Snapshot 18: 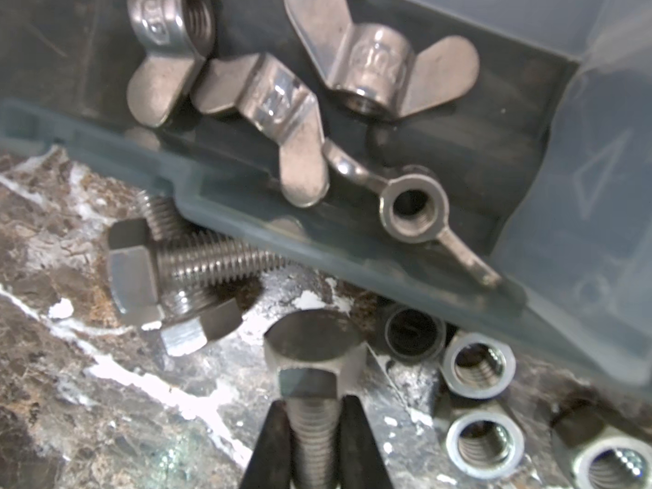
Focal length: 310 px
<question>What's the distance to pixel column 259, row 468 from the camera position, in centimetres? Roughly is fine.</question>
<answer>7</answer>
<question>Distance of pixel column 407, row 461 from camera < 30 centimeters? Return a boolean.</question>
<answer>True</answer>
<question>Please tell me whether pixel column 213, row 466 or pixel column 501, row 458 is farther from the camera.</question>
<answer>pixel column 213, row 466</answer>
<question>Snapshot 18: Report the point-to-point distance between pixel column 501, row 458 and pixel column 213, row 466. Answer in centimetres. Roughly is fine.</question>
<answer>11</answer>
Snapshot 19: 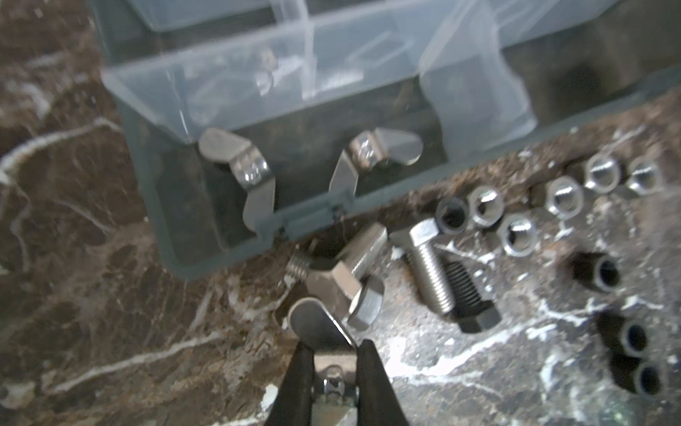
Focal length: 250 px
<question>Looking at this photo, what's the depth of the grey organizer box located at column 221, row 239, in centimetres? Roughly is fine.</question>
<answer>13</answer>
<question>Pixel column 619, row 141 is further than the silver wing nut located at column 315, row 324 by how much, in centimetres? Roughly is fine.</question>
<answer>9</answer>
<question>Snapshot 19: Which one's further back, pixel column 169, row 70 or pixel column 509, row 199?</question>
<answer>pixel column 509, row 199</answer>
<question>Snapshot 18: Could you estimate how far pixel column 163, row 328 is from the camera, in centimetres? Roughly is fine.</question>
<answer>9</answer>
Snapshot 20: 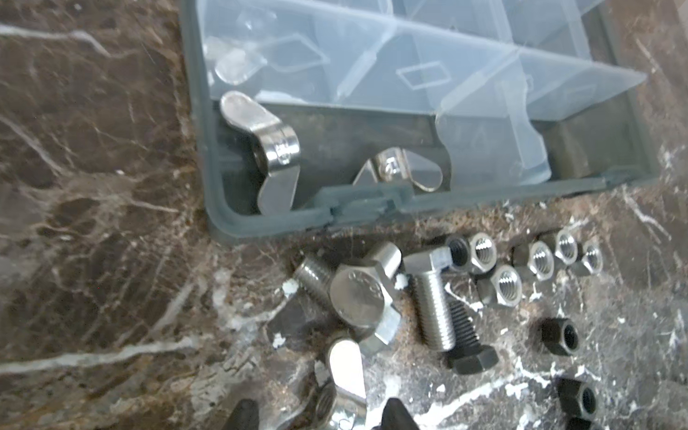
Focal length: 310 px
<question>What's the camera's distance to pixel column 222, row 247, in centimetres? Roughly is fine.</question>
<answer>13</answer>
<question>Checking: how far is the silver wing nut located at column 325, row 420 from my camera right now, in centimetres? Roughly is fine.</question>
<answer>12</answer>
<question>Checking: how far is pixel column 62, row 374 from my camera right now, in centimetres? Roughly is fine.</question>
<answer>10</answer>
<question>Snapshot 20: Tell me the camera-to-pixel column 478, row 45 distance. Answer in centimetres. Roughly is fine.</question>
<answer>15</answer>
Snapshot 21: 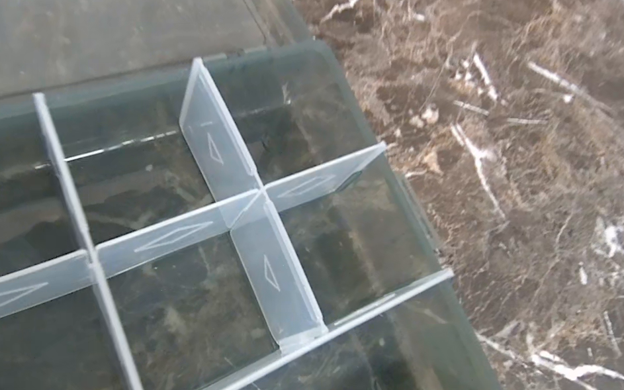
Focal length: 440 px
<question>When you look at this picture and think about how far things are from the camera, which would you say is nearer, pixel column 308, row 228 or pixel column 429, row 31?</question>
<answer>pixel column 308, row 228</answer>
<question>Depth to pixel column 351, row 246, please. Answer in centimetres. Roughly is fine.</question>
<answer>26</answer>
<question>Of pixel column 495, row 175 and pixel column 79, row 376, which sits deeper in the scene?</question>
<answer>pixel column 495, row 175</answer>
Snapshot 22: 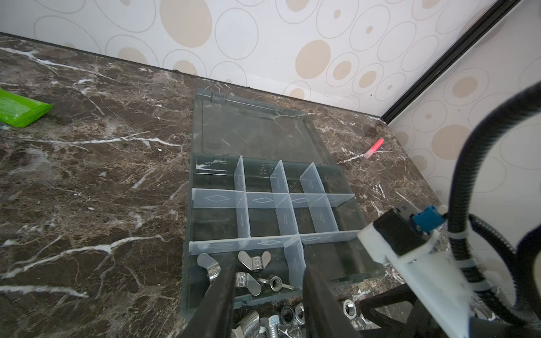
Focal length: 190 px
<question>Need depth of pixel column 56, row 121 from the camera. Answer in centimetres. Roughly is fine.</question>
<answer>29</answer>
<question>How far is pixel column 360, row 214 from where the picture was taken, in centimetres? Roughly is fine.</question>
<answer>35</answer>
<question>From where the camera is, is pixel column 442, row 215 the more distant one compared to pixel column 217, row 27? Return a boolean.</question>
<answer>False</answer>
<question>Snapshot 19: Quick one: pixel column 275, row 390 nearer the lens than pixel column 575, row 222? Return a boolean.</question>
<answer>True</answer>
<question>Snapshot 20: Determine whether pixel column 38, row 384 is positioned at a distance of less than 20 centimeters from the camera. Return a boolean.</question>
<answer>True</answer>
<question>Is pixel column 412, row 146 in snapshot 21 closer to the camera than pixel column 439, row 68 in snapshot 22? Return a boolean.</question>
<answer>True</answer>
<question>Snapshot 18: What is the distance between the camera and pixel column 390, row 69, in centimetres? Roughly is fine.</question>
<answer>8</answer>
